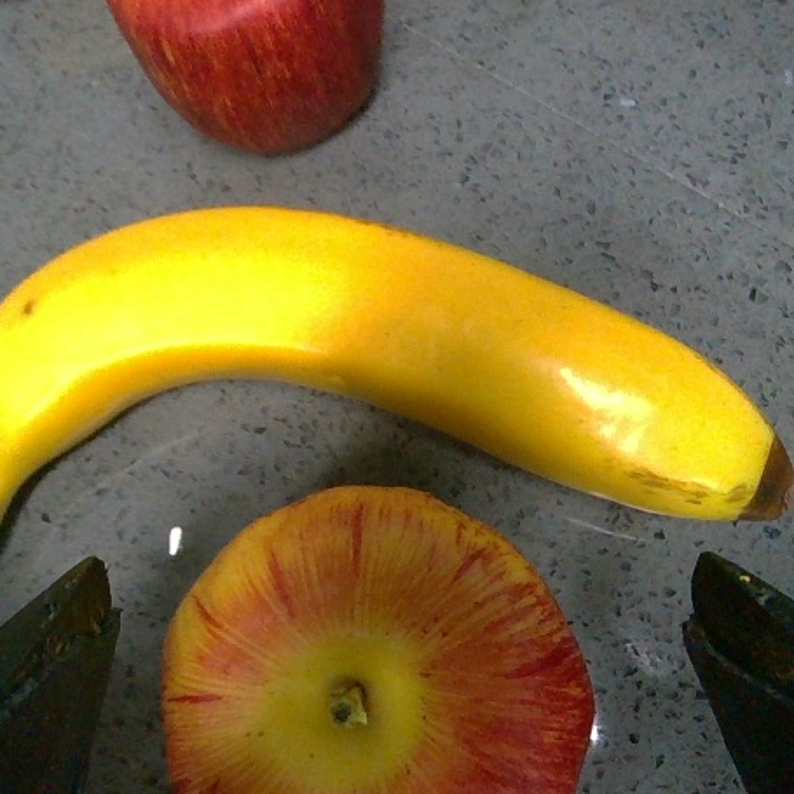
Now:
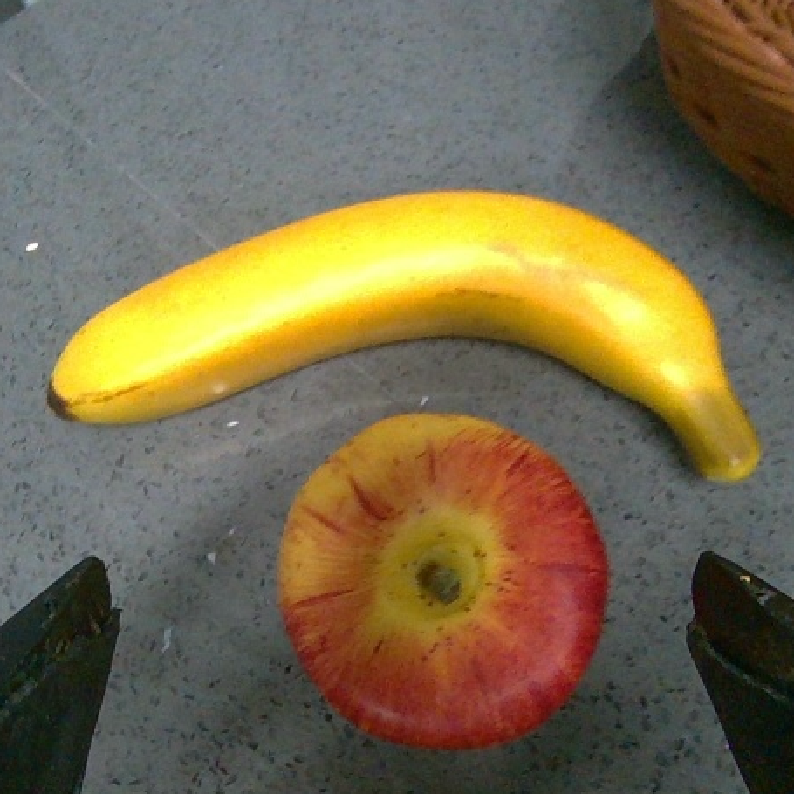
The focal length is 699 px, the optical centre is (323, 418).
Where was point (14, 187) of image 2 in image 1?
out of view
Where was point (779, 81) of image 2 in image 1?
out of view
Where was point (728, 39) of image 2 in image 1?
out of view
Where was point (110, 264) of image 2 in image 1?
out of view
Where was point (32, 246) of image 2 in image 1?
out of view
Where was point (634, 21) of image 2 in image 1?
out of view
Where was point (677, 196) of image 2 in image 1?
out of view
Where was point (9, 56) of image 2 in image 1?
out of view
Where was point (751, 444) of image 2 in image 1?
out of view
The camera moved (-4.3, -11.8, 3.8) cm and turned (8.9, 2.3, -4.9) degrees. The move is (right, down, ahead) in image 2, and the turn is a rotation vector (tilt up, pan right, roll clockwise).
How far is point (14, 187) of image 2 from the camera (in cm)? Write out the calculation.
Same point in image 1: out of view, so can't triangulate
Estimated depth: about 27.4 cm
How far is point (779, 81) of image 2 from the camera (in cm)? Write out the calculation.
Same point in image 1: out of view, so can't triangulate
Estimated depth: about 16.7 cm
